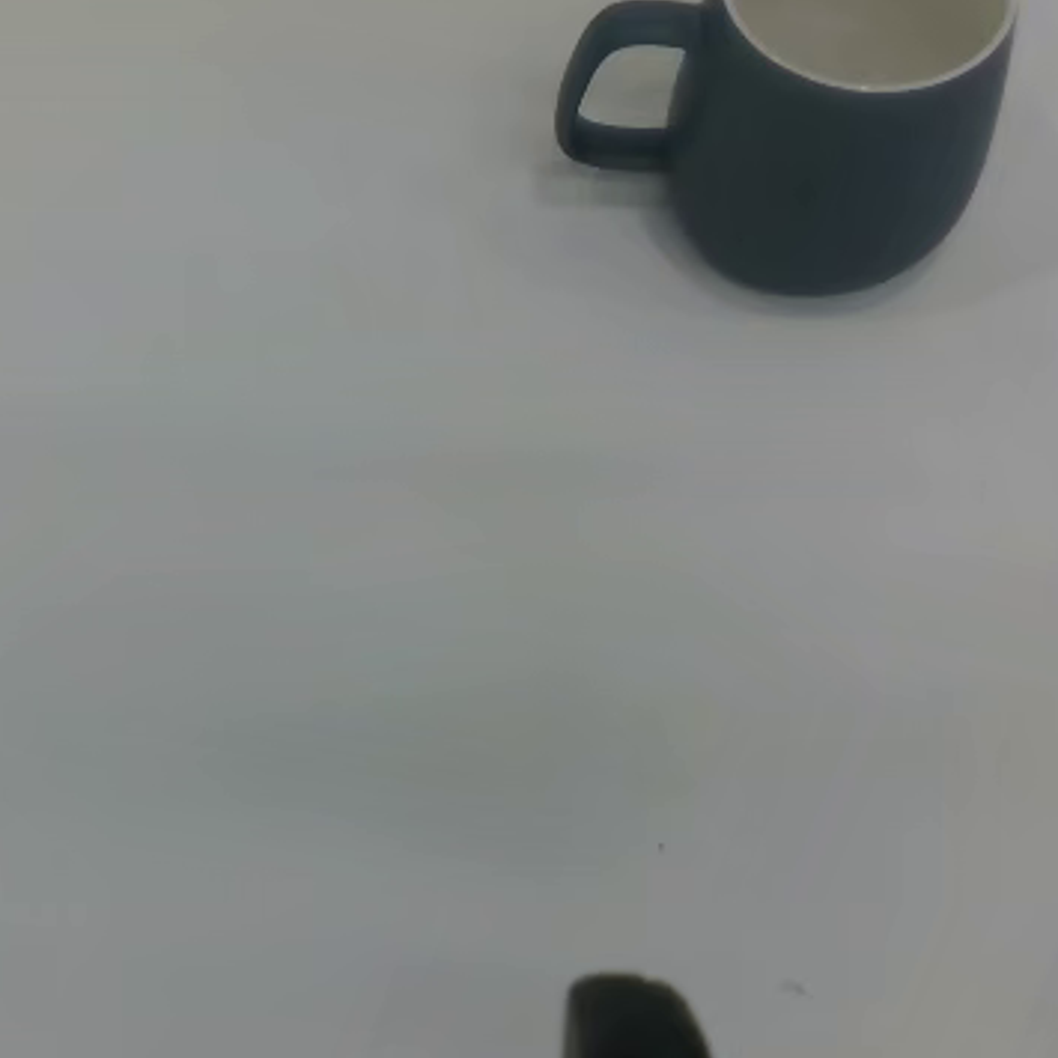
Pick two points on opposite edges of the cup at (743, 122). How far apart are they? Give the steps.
Physical size ≈ 12.4 cm
Endpoints: (558, 122), (993, 122)
Apparent size = 993 - 558 = 435 px
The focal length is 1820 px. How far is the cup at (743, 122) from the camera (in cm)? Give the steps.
Distance = focal length · physical size / apparent size = 1820 · 12.4 / 435 = 51.9 cm
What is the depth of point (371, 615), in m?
0.506
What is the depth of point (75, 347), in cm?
55.1
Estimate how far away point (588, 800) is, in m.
0.479
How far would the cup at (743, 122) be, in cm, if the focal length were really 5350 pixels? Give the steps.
Distance = focal length · physical size / apparent size = 5350 · 12.4 / 435 = 152.5 cm
